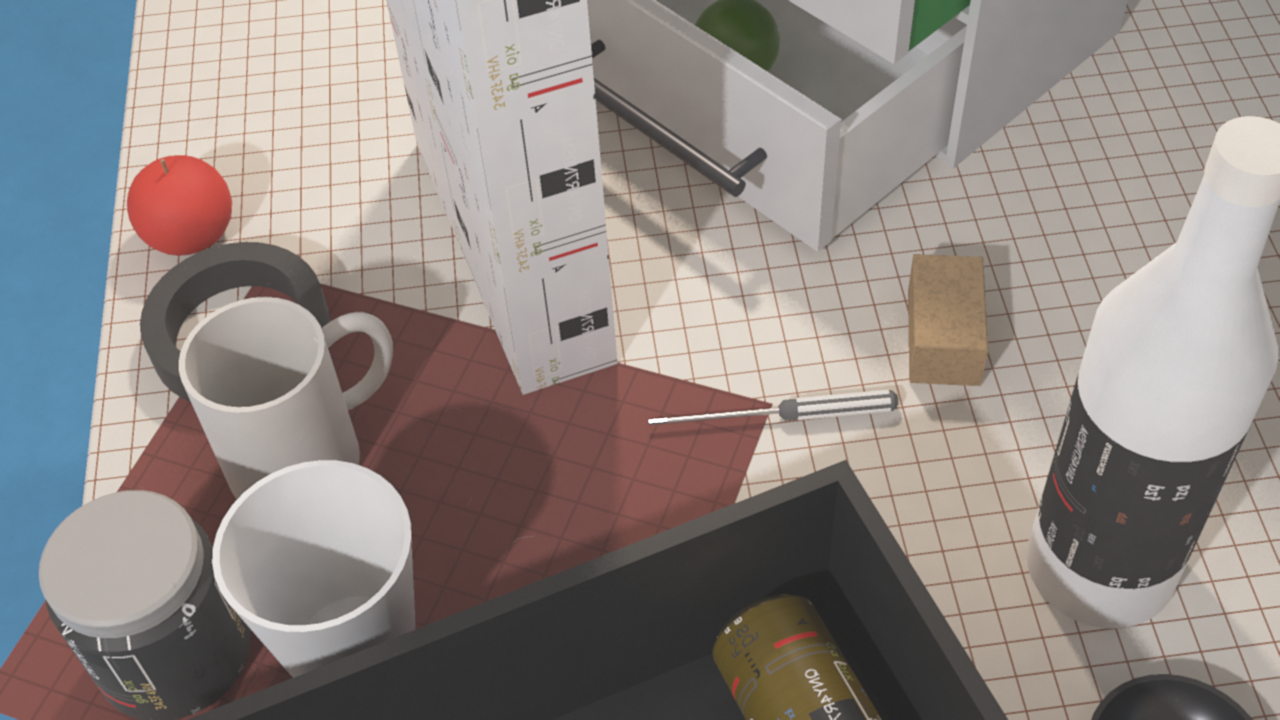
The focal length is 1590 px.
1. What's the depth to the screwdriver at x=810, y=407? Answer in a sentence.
It's roughly 87.2 cm from the lens.
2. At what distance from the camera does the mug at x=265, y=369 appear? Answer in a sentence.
That's 86.3 cm.
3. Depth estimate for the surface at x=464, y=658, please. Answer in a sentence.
It's 69.5 cm away.
